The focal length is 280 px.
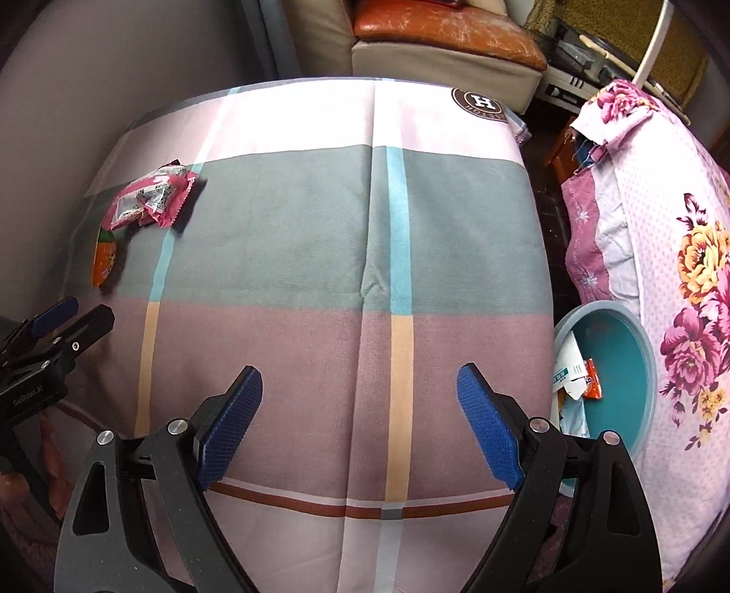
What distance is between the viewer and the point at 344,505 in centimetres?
15.5

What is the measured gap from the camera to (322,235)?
213mm

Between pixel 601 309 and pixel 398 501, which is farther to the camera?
pixel 601 309

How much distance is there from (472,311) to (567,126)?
0.74 metres

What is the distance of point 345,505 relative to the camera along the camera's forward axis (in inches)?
6.08

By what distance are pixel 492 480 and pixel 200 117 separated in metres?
0.49

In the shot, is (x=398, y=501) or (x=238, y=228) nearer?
(x=398, y=501)

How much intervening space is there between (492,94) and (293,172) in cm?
91.6

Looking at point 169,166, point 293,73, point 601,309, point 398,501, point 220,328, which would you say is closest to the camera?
point 398,501

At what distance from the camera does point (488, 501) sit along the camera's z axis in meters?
0.15

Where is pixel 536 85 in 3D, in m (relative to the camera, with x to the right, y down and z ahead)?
(0.596, -0.723, 0.631)

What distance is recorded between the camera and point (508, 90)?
68.1 cm

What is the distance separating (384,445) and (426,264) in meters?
0.13

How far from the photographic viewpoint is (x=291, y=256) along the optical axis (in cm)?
20.8

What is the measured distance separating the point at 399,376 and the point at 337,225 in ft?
0.40

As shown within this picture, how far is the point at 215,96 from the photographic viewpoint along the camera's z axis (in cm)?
28.3

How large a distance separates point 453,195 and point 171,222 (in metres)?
0.25

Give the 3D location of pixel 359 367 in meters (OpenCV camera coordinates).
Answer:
(-0.004, 0.047, 0.184)

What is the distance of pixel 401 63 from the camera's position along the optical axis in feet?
2.13

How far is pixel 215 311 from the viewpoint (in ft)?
0.65

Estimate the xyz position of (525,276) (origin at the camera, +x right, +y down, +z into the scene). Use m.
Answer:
(0.128, -0.015, 0.200)

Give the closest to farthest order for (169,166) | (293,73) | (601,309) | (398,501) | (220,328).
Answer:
(398,501) → (220,328) → (169,166) → (601,309) → (293,73)

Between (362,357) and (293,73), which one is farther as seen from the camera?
(293,73)
